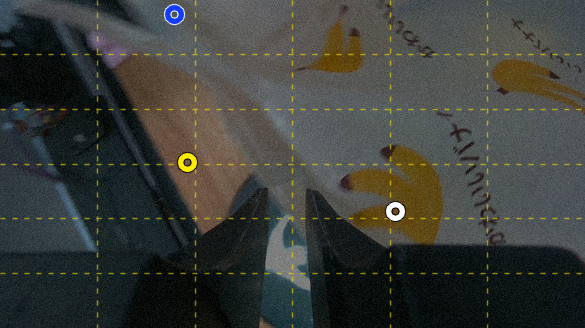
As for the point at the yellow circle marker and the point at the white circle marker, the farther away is the point at the yellow circle marker.
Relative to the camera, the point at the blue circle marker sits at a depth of 13.2 cm.
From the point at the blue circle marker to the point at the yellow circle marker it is 28.0 cm.
